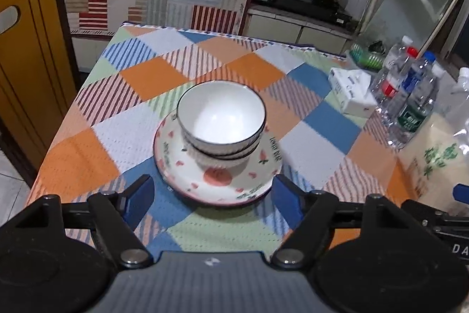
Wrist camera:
Q: I'm curious how wide the white black-rimmed stacked bowls at (222, 125) is. Answer in a sentence.
A: Measured across, the white black-rimmed stacked bowls at (222, 125) comes to 11.4 cm.
Q: Between the white black-rimmed stacked bowls at (222, 125) and the tabletop at (314, 125), which is at greater depth? Answer in a sentence.
A: Depth comparison of the white black-rimmed stacked bowls at (222, 125) and the tabletop at (314, 125): the farther is the tabletop.
Q: Find the distance between the white black-rimmed stacked bowls at (222, 125) and the strawberry-patterned plate at (218, 178). Answer in a sentence.
A: distance from the white black-rimmed stacked bowls at (222, 125) to the strawberry-patterned plate at (218, 178) is roughly 9.0 cm
